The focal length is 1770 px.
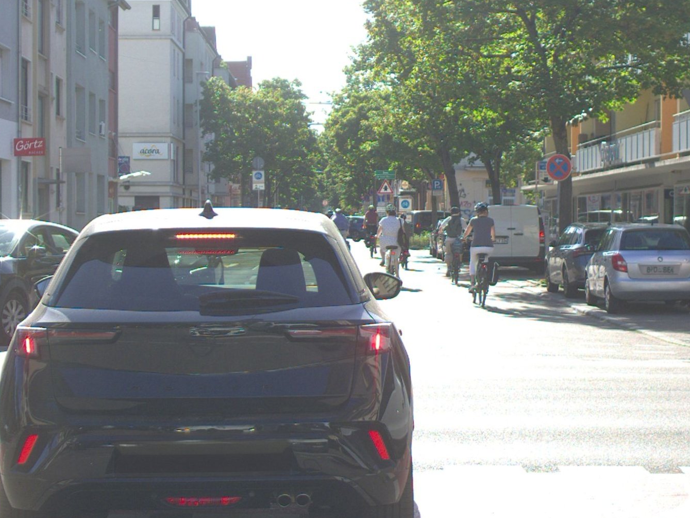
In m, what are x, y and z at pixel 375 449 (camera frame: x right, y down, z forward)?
(0.12, 0.76, 7.10)

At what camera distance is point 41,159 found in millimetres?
49006

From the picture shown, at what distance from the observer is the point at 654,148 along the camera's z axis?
189 feet

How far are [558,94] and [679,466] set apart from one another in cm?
2916

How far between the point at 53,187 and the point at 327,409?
44180mm

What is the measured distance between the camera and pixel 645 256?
29297 mm

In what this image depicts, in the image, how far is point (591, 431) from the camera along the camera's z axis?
1227cm

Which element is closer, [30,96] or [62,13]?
[30,96]

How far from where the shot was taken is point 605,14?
3721 centimetres

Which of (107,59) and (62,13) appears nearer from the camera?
(62,13)

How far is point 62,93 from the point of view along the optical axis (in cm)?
5232

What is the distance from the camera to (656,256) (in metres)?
29.3

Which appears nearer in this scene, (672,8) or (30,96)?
(672,8)

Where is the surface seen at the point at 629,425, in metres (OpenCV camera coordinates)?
(2.05, 1.19, 12.74)

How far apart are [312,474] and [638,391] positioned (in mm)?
8395

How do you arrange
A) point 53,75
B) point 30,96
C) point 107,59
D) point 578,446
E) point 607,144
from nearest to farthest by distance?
point 578,446 → point 30,96 → point 53,75 → point 107,59 → point 607,144

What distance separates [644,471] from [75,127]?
152 ft

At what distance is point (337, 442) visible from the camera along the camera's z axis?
7.03 meters

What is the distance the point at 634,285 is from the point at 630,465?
18882 millimetres

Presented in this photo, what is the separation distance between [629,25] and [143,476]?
31.7 m

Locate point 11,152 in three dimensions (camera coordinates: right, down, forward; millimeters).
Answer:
(-8253, -2607, 43474)

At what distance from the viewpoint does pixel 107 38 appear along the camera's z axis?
6328cm

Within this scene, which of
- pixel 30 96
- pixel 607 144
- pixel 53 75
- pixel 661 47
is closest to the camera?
pixel 661 47
